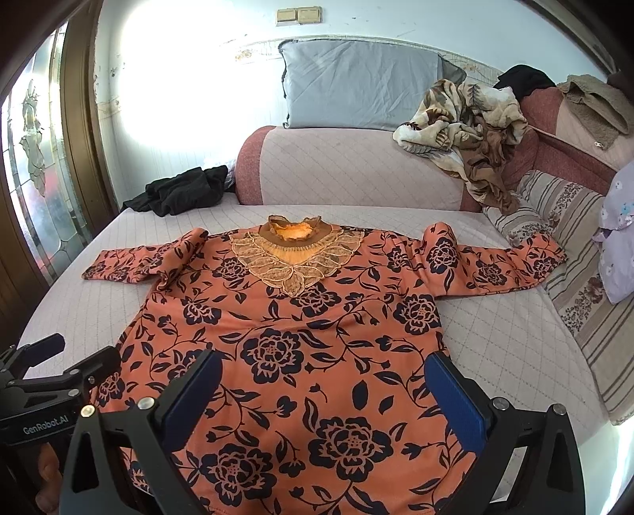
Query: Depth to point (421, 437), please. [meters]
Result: approximately 0.189 m
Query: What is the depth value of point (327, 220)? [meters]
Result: approximately 0.580 m
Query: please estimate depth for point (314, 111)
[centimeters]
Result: approximately 65.4 cm
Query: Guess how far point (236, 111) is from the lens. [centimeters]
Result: approximately 77.2 cm
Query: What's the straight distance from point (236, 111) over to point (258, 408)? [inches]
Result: approximately 39.6 in
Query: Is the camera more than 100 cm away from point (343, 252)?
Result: no
